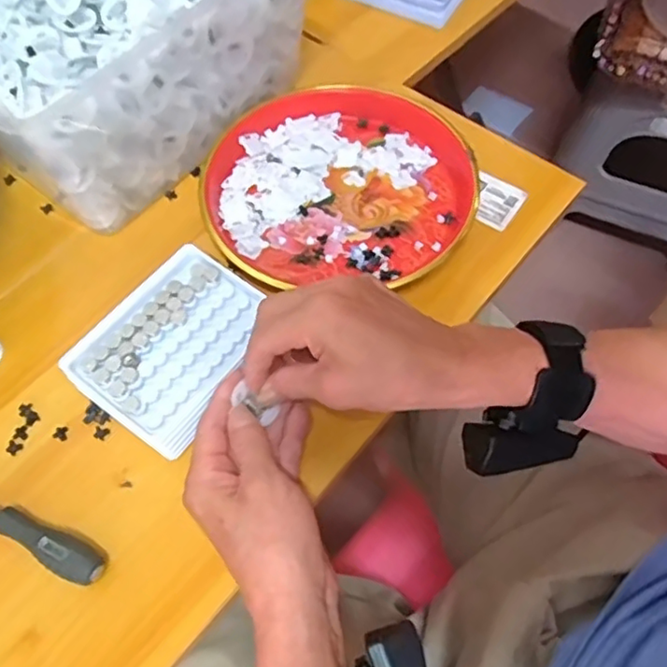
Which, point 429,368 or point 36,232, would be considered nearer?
point 429,368

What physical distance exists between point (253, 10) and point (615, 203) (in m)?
0.719

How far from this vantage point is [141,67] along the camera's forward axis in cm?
43.1

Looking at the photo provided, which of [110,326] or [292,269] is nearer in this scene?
[110,326]

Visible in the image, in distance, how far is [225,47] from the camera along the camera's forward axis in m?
0.475

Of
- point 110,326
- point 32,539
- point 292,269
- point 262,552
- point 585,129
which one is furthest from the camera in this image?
point 585,129

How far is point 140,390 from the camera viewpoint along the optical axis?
0.405 m

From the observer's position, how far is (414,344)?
0.346 meters

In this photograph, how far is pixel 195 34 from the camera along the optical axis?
0.446m

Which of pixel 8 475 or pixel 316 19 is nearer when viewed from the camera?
pixel 8 475

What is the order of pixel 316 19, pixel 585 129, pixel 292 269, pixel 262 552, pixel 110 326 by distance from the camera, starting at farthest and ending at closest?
pixel 585 129 > pixel 316 19 > pixel 292 269 > pixel 110 326 > pixel 262 552

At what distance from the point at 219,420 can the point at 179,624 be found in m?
0.136

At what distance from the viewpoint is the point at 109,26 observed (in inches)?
18.65

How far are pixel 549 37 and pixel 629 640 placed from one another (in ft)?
4.220

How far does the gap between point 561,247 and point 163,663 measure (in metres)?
0.953

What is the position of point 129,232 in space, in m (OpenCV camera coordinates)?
(-0.169, -0.083, 0.509)

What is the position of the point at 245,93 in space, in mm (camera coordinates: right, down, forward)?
(-76, -203, 534)

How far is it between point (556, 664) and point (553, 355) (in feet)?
0.624

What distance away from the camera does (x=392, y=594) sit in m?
0.504

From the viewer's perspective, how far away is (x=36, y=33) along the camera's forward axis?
1.463 ft

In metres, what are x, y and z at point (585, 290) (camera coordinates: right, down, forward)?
(0.451, -0.076, 1.117)

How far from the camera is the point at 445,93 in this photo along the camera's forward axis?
41.82 inches

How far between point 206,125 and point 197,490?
0.314m
